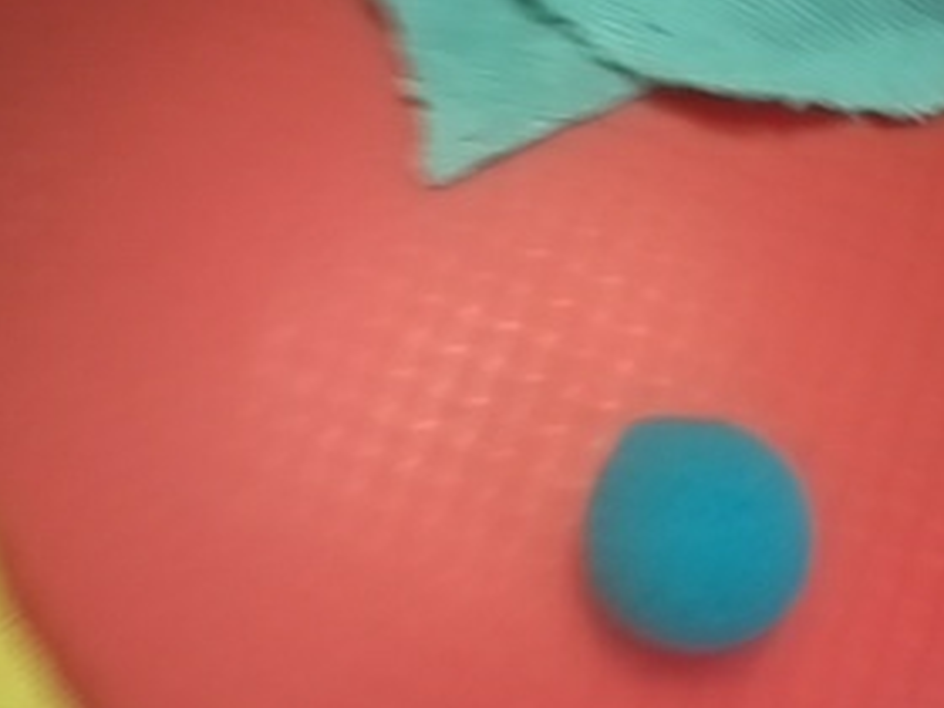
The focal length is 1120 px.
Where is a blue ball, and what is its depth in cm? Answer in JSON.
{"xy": [699, 537], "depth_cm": 18.2}
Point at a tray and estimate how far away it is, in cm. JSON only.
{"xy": [166, 261], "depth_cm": 22.3}
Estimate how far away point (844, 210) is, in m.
0.235
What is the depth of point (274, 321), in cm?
22.2
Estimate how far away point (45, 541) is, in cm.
21.0
